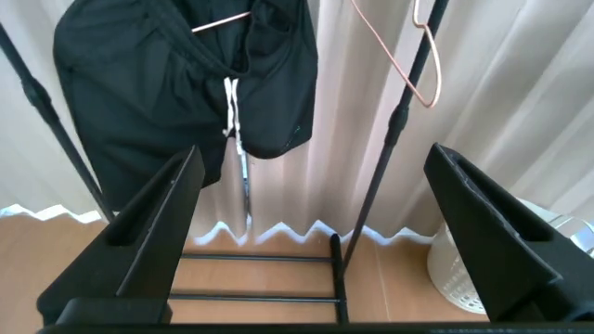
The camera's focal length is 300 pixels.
1. Please give distance of the spot at (x=140, y=96) from the spot at (x=178, y=314). (in m)
0.96 m.
2. What's the camera's distance to the spot at (x=426, y=290)? (in m)
1.23 m.
3. Determine whether the spot at (x=251, y=308) is located at a distance greater than 3 m from the camera. Answer yes or no.
No.
4. Which of the spot at (x=140, y=96) or the spot at (x=178, y=314) is the shorter distance from the camera?
The spot at (x=140, y=96).
5. Is distance camera to the spot at (x=367, y=274) smaller than 2 m? Answer yes or no.
Yes.
6. How far is the spot at (x=71, y=221) from me, looking through this camera? (in m)
1.38 m.
7. Less than 0.72 m from the camera: is that where the spot at (x=387, y=250) is? Answer yes or no.
No.
8. Now find how far the spot at (x=426, y=290) is from the spot at (x=367, y=274). (in m)
0.24 m.
